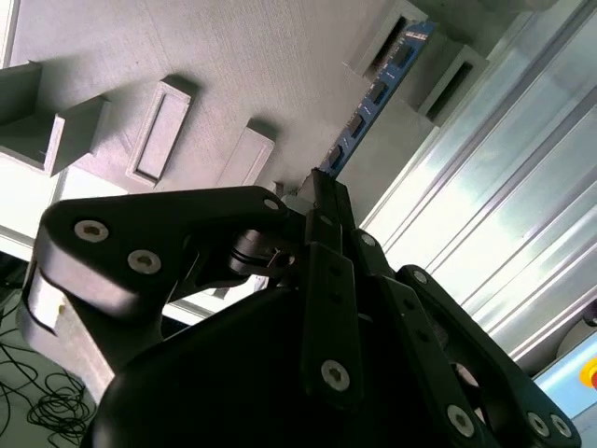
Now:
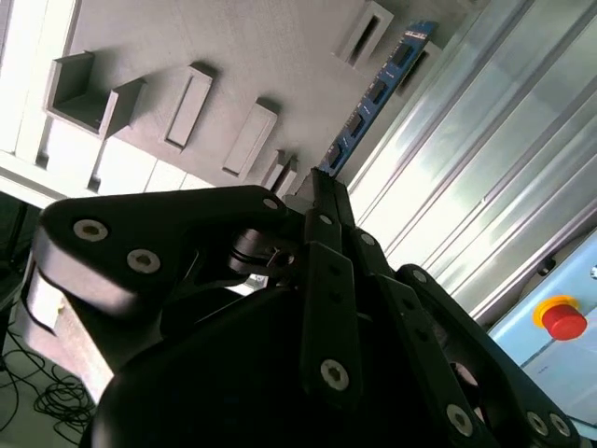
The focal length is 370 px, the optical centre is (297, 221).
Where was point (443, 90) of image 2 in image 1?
[482, 108]
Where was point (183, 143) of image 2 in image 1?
[157, 175]
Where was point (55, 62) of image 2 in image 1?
out of view
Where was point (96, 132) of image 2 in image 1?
[40, 166]
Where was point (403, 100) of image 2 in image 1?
[432, 121]
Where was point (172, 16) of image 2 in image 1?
[138, 16]
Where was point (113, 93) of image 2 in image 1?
[58, 119]
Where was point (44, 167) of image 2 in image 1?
out of view
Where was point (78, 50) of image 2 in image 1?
[21, 60]
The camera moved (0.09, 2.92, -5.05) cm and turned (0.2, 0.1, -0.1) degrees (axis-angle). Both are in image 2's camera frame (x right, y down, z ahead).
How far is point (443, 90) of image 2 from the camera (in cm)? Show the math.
Same point in image 1: (482, 108)
Lens distortion: small
With the camera's turn undone = (482, 108) rotated by (-0.2, -0.1, 0.1) degrees = (481, 110)
Shift in x = 481 − 443 = 38 px
Pixels from centre = 481 − 297 = 184 px
Depth = (focal length × move right − pixels from centre × move ahead) ÷ shift = (370 × 0.09 − 184 × (-5.05)) ÷ 38 = (33.3 − (-929.2)) ÷ 38 = 962.5 ÷ 38 = 25.3 cm
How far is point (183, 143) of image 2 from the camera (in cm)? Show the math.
Same point in image 1: (157, 175)
Lens distortion: small
With the camera's turn undone = (157, 175) rotated by (-0.2, -0.1, 0.1) degrees = (156, 176)
Shift in y = 176 − 143 = 33 px
Pixels from centre = 176 − 221 = -45 px
Depth = (focal length × move down − pixels from centre × move ahead) ÷ shift = (370 × 2.92 − (-45) × (-5.05)) ÷ 33 = (1080.4 − 227.25) ÷ 33 = 853.15 ÷ 33 = 25.9 cm
